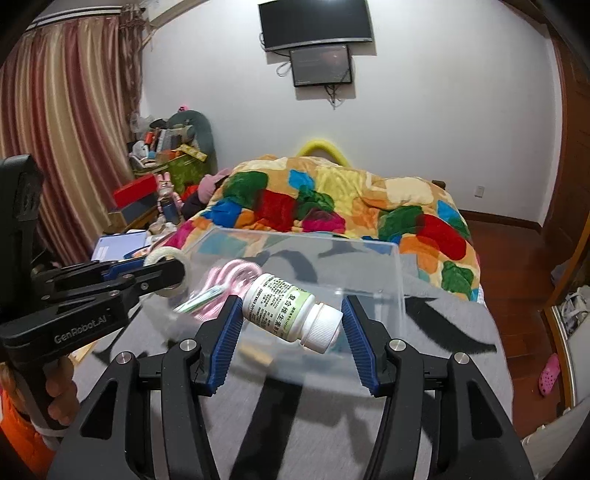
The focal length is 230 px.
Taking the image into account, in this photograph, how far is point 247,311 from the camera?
0.112 m

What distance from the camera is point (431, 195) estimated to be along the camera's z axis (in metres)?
0.651

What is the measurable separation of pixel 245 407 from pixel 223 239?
228 millimetres

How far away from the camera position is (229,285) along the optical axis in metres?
0.275

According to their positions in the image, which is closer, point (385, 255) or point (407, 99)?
point (385, 255)

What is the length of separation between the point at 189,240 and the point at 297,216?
346mm

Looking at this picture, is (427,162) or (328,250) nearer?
(328,250)

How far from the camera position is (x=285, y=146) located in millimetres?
1618

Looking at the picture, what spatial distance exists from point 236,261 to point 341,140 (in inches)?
57.81

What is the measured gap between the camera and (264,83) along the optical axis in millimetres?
1347

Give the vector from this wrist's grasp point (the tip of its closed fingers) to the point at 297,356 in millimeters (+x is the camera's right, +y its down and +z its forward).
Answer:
(5, 48, 32)

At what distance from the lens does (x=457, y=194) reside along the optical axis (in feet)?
4.610

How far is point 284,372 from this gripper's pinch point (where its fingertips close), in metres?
0.099

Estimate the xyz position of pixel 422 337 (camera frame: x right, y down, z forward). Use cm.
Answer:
(15.1, 10.3, 21.1)

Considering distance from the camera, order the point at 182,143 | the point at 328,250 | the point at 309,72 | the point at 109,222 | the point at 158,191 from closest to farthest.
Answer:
the point at 328,250, the point at 158,191, the point at 309,72, the point at 109,222, the point at 182,143

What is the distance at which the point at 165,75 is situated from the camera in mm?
1391

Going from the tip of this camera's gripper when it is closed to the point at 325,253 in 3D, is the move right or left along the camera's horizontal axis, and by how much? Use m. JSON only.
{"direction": "right", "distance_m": 0.043}

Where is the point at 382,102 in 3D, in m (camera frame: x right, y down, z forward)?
(0.625, -0.961, 1.222)

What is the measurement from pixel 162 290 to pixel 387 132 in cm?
163.7

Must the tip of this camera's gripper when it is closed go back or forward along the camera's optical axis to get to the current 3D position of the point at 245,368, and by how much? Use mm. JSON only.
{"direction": "forward", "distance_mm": 76}

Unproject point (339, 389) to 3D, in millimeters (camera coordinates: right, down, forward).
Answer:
(47, 134, 179)

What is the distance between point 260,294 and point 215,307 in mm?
165

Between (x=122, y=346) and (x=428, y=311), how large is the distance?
0.404m

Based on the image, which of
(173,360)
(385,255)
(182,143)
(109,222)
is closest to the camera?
(173,360)

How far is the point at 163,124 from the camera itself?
157.7cm

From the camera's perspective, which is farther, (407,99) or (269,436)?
(407,99)

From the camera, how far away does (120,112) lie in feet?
4.272
